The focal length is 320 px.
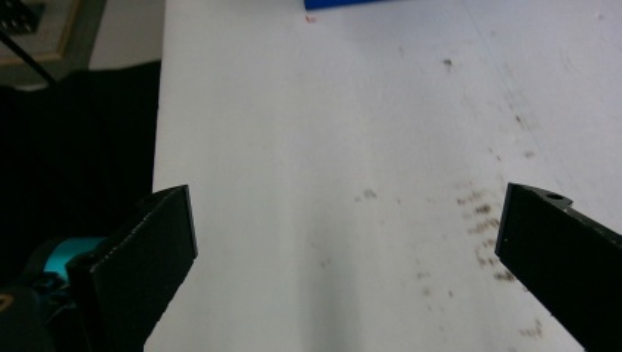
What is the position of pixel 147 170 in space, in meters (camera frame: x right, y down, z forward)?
(-0.184, -0.005, 0.358)

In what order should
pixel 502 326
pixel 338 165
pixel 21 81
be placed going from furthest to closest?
pixel 21 81
pixel 338 165
pixel 502 326

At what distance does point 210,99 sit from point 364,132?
13.8 cm

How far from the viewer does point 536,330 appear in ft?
0.635

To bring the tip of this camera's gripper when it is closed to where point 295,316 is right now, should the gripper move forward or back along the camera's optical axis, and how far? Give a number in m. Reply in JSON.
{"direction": "forward", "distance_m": 0.093}

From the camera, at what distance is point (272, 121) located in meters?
0.267

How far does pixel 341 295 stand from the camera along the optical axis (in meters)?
0.209

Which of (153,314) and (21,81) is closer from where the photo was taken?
(153,314)

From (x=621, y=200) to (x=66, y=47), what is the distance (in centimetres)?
153.2

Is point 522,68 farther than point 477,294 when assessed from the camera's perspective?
Yes

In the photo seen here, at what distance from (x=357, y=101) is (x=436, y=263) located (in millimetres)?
140

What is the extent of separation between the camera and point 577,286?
71 millimetres

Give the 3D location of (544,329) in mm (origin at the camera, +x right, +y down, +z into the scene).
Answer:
(144, 94, 194)

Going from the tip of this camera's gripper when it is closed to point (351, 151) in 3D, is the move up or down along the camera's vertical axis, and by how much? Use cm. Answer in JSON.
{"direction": "up", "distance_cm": 2.5}

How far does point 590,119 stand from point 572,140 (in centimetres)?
2.6

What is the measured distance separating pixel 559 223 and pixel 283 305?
0.560ft

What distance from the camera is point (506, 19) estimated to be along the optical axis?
0.974ft

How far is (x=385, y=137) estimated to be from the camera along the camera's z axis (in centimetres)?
25.4

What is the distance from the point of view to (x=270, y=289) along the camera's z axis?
21.3 centimetres

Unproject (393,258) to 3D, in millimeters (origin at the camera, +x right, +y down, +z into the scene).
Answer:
(57, 57, 216)

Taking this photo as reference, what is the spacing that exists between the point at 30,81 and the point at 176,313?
51.82 inches

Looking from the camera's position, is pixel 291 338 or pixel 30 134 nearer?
pixel 291 338

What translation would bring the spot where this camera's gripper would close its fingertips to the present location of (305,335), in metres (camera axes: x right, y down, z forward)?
(-0.012, 0.094, 0.088)

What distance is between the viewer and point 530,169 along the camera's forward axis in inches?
9.29

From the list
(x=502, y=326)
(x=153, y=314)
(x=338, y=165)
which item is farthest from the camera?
(x=338, y=165)

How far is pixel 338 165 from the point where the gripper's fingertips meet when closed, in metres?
0.136

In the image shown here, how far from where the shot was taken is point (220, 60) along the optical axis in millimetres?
299
